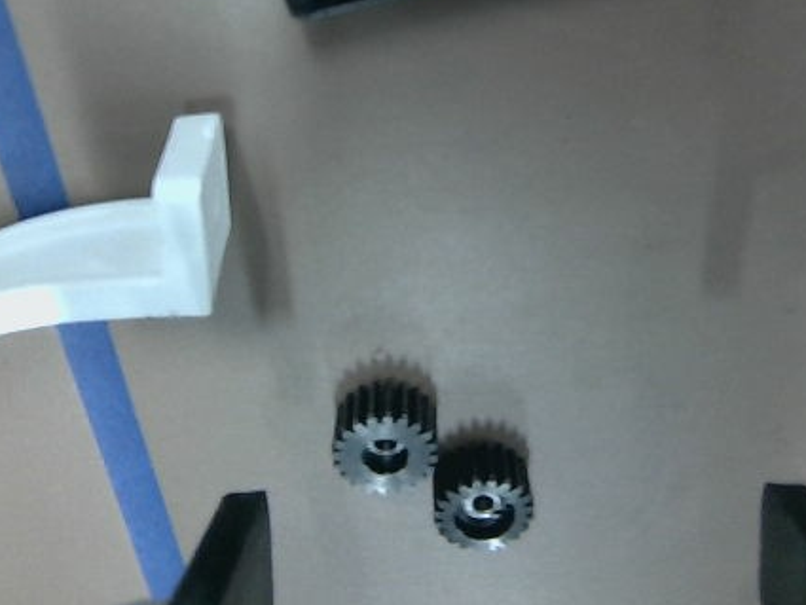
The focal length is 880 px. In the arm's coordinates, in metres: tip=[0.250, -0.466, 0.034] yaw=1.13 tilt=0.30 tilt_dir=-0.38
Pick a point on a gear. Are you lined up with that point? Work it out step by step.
Gear: pixel (385, 442)
Where the gripper would land: (499, 414)
Offset right in the image ≈ -0.024 m
Offset up in the image ≈ -0.001 m
Image right, in the arm's axes = (cos(yaw), sin(yaw)) = (cos(1.13), sin(1.13)) = (0.427, 0.904)
Image up, in the arm's axes = (-sin(yaw), cos(yaw)) = (-0.904, 0.427)
Move = offset right · image right + offset up · image up = -0.024 · (0.427, 0.904) + (-0.001) · (-0.904, 0.427) = (-0.009, -0.022) m
Goal = tip + move = (0.250, -0.466) + (-0.009, -0.022) = (0.241, -0.488) m
Length of the move = √((-0.009)² + (-0.022)²) = 0.024 m
Lined up (within 0.02 m)? 0.024 ≥ 0.02, so no
